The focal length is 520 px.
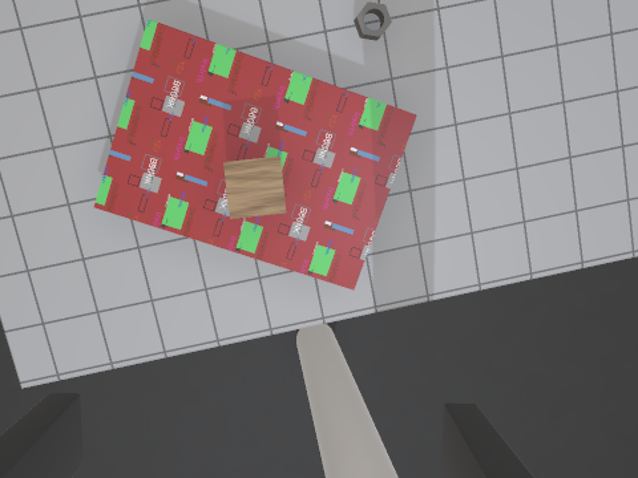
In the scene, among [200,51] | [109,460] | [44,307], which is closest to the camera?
[200,51]

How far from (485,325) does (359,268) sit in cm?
90.4

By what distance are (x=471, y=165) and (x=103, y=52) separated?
33.0 centimetres

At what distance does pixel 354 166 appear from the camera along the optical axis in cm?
42.9

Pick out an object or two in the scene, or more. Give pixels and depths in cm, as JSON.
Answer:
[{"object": "cube", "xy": [254, 187], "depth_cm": 38.0}, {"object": "nut", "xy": [376, 11], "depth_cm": 43.1}, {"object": "book", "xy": [251, 117], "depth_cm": 41.3}]

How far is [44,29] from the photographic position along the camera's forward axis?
41.0cm

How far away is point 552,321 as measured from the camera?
1.270 metres

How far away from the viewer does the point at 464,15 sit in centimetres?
44.9

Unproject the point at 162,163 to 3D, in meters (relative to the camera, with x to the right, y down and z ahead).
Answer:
(-0.126, -0.061, 0.410)

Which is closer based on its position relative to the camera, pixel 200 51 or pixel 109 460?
pixel 200 51

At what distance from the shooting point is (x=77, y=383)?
1.156 meters

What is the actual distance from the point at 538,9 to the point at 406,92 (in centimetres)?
13.3

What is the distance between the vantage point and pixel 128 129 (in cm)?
40.3

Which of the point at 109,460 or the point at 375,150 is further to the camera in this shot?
the point at 109,460

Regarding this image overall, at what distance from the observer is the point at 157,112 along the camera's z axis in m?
0.404

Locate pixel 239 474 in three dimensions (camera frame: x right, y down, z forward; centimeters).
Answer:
(-19.1, 56.8, 123.5)

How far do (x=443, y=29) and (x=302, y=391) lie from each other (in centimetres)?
95.4

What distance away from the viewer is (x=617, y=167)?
48.5 centimetres
